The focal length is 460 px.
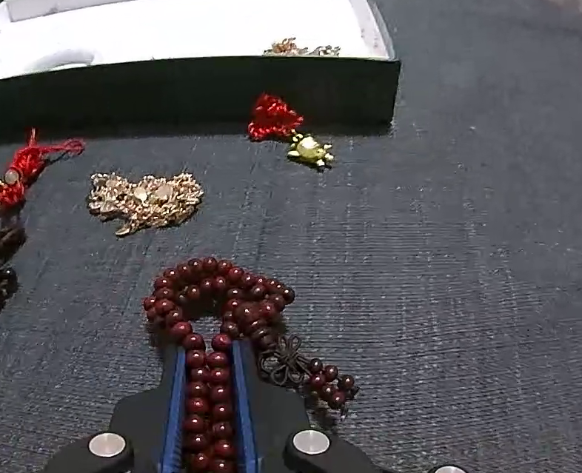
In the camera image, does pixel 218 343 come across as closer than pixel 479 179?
Yes

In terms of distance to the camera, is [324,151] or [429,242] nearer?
[429,242]

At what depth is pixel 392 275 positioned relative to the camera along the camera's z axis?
15.4cm

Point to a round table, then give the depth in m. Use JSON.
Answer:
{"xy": [499, 266], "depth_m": 0.156}

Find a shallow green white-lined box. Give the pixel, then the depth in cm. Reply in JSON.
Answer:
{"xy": [129, 96], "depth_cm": 20.0}

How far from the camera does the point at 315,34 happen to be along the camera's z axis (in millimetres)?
281

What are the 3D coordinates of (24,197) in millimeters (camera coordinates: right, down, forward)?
(-119, -18, 179)

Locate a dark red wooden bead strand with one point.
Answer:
(225, 289)

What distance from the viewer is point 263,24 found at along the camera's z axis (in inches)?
11.50

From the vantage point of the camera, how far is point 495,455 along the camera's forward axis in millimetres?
111

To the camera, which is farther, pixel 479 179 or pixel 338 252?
pixel 479 179

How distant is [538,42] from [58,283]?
1.207 ft

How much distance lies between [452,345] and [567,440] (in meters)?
0.05

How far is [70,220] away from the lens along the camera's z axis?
0.558 ft

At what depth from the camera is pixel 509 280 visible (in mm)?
152

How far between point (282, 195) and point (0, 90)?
157mm

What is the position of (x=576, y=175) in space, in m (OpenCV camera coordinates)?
(0.145, -0.030, 0.194)

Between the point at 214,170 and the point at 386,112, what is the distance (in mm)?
86

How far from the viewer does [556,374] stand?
127mm

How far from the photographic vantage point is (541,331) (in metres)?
0.14
